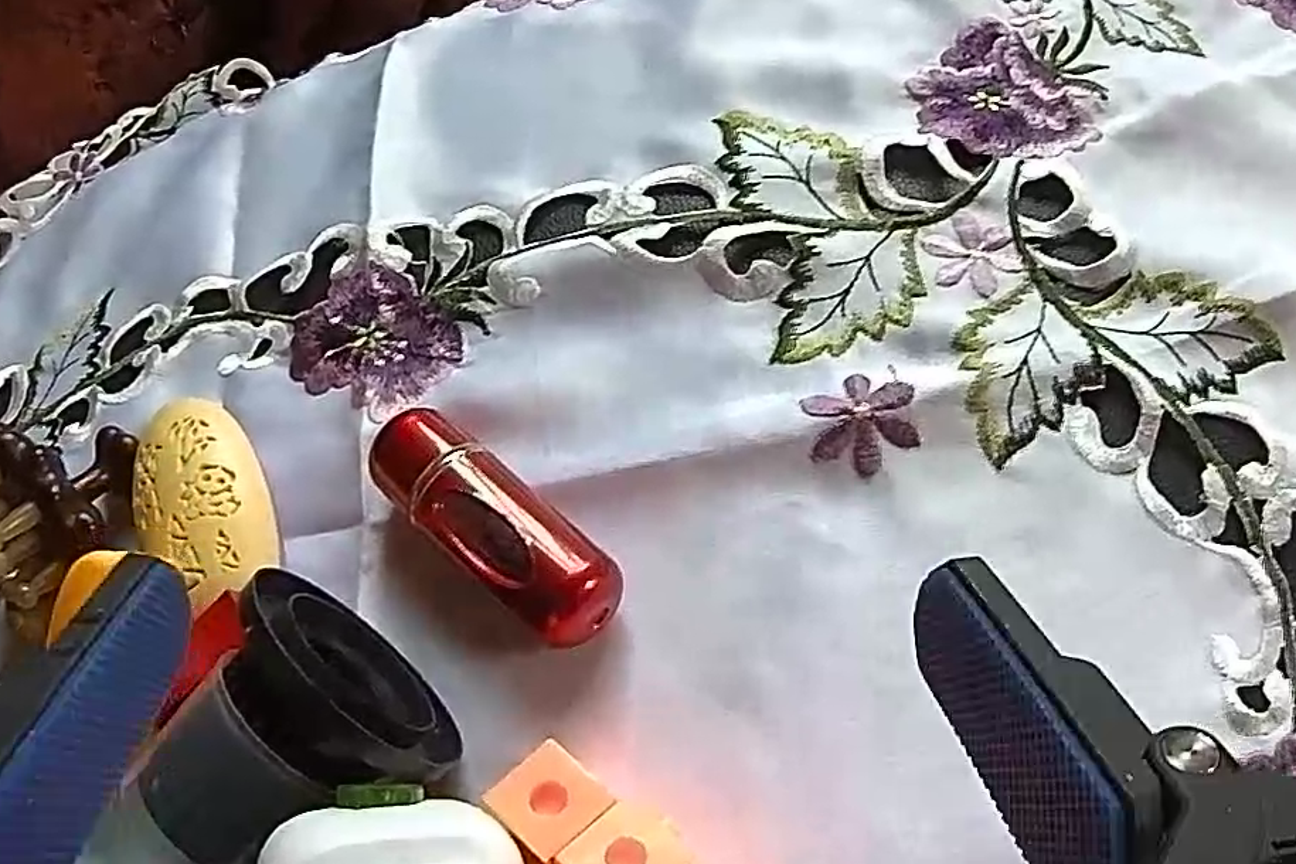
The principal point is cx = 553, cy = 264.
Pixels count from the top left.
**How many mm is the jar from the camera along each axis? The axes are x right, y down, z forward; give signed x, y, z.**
(-46, 77, 145)

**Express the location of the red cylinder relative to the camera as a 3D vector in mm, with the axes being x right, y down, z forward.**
(-12, 49, 188)

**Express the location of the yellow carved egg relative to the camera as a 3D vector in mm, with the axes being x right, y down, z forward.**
(-91, 47, 212)

